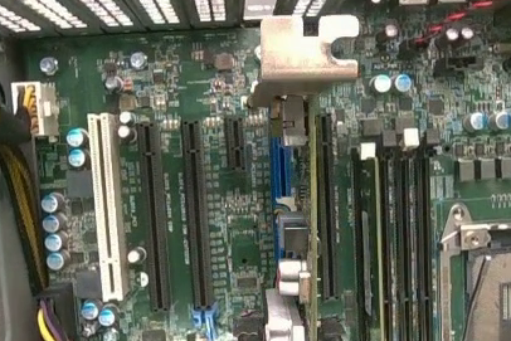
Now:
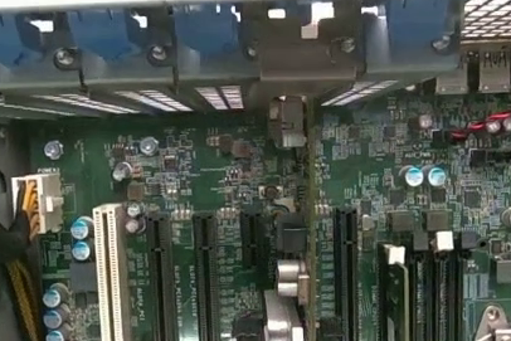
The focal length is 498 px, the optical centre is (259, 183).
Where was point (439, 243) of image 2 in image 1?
[407, 139]
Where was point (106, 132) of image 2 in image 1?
[98, 48]
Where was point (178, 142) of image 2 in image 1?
[165, 57]
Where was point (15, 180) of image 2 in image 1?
[15, 85]
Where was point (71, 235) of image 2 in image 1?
[66, 145]
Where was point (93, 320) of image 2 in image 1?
[89, 227]
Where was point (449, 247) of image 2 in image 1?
[416, 143]
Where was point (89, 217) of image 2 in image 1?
[84, 126]
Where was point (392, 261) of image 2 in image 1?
[364, 156]
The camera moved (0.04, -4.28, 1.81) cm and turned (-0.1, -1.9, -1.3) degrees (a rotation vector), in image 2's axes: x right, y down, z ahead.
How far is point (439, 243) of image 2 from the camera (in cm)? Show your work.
Same point in image 1: (407, 139)
Lens distortion: small
Without the rotation = (407, 139) rotated by (0.1, 1.9, 1.3) degrees = (426, 141)
Shift in y = 141 - 243 = -102 px
Pixels from centre = 141 - 183 = -42 px
Depth = (focal length * move down - pixels from centre * move ahead) / shift = (498 * (-4.28) - (-42) * 1.81) / (-102) = (-2131.44 - (-76.02)) / (-102) = -2055.42 / (-102) = 20.2 cm
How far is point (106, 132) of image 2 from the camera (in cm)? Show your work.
Same point in image 1: (98, 48)
Lens distortion: small
Without the rotation = (98, 48) rotated by (0.1, 1.9, 1.3) degrees = (119, 45)
Shift in y = 45 - 132 = -87 px
Pixels from centre = 45 - 183 = -138 px
Depth = (focal length * move down - pixels from centre * move ahead) / shift = (498 * (-4.28) - (-138) * 1.81) / (-87) = (-2131.44 - (-249.78)) / (-87) = -1881.66 / (-87) = 21.6 cm
